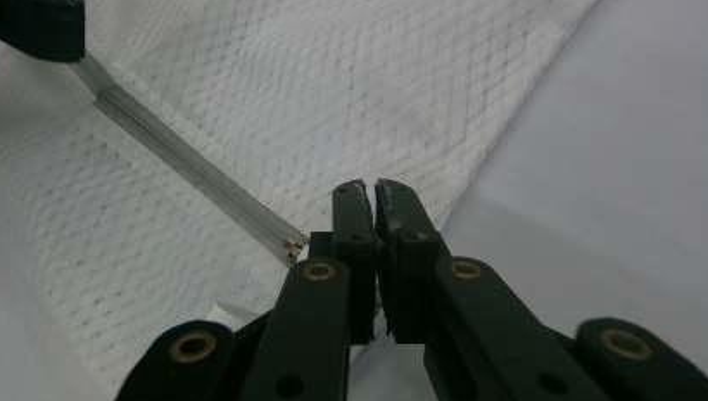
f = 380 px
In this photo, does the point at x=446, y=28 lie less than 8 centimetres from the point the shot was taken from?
No
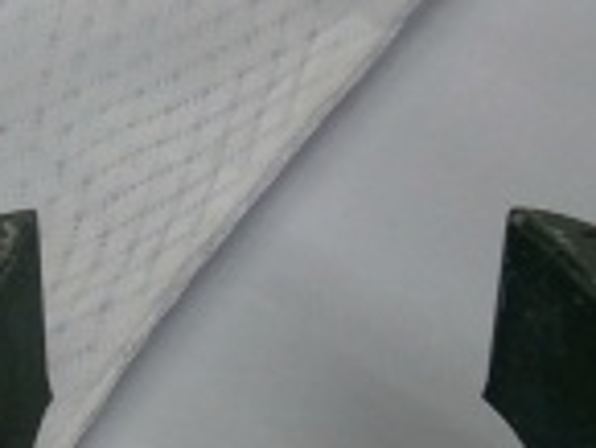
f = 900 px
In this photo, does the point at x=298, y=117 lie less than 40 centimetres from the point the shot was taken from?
Yes
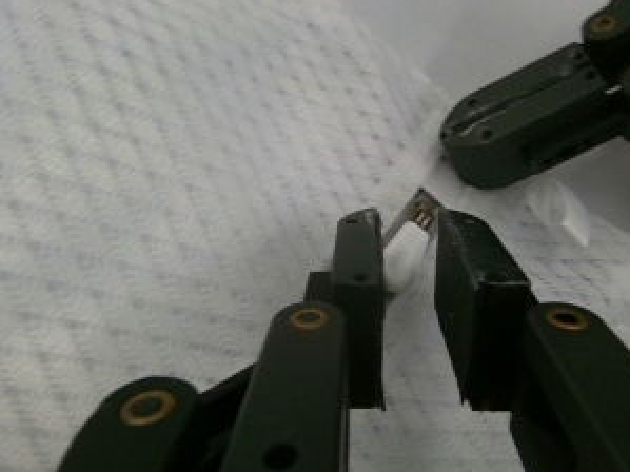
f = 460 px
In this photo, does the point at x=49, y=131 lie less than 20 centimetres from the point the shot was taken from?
Yes
